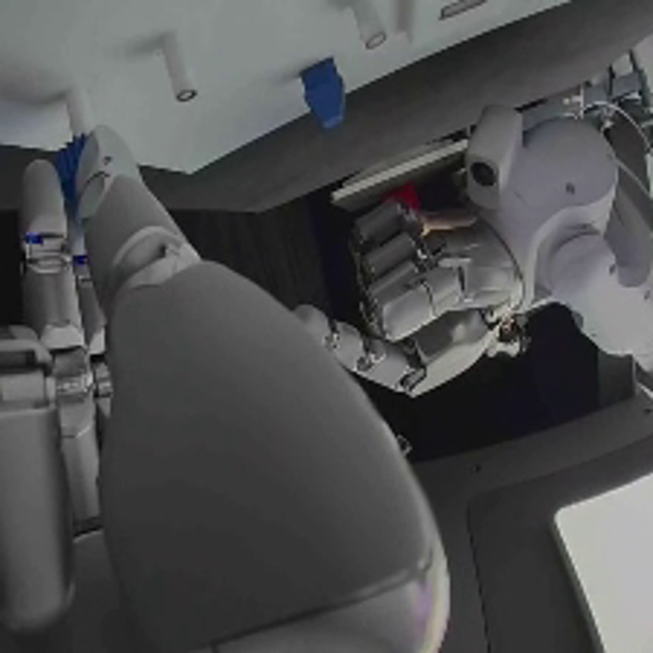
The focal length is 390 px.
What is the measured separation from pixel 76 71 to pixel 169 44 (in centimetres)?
3.4

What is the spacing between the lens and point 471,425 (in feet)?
11.607

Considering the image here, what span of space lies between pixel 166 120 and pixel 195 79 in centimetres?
3.7

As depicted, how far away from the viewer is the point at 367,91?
0.278m

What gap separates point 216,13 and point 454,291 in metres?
0.167

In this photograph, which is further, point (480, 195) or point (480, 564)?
point (480, 564)

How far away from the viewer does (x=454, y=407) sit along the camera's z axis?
3502 mm

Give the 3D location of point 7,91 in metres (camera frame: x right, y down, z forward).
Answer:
(-0.101, -0.064, 0.089)

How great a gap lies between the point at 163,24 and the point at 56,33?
37 millimetres

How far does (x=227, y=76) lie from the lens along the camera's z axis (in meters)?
0.165

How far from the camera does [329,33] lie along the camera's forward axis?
0.539 ft

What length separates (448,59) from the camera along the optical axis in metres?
0.272

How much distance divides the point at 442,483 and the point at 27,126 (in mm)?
3488

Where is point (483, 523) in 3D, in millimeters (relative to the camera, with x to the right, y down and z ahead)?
(1207, 1124, 2782)

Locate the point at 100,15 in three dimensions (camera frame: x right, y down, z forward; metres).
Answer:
(-0.060, -0.074, 0.086)

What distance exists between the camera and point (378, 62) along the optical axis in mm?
222

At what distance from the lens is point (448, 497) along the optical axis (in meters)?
3.091

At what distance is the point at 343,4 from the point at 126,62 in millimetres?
91

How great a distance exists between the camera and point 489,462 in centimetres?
334.3
